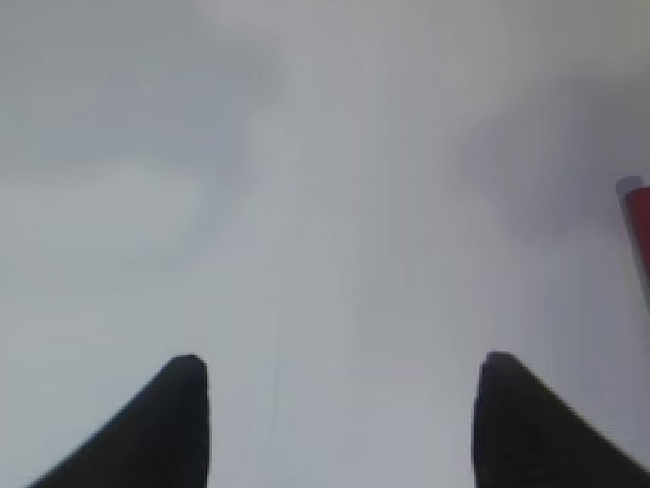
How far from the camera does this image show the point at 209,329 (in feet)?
0.92

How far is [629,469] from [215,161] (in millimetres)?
214

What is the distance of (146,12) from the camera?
273 millimetres

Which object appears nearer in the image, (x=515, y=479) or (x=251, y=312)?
(x=515, y=479)

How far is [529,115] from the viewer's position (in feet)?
0.95

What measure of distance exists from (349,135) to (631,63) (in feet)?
0.39

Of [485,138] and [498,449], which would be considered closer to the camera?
[498,449]

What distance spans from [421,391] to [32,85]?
0.19 m

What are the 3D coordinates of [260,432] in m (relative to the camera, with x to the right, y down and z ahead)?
(-0.025, 0.071, 0.283)

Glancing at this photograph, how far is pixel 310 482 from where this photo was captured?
0.935 ft

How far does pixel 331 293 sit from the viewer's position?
28.3cm

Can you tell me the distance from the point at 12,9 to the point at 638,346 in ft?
0.89

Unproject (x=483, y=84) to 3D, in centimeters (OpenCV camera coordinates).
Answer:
(6.3, -6.3, 28.7)

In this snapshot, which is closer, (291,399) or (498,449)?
(498,449)

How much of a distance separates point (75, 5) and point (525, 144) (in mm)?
179

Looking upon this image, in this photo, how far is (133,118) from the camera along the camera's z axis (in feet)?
0.90

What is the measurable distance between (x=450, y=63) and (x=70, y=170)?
151 mm

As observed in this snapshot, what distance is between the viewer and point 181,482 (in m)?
0.10

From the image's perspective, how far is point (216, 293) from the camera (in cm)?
27.9

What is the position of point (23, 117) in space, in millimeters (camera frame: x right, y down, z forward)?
(-111, -47, 270)

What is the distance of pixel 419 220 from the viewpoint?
0.29m
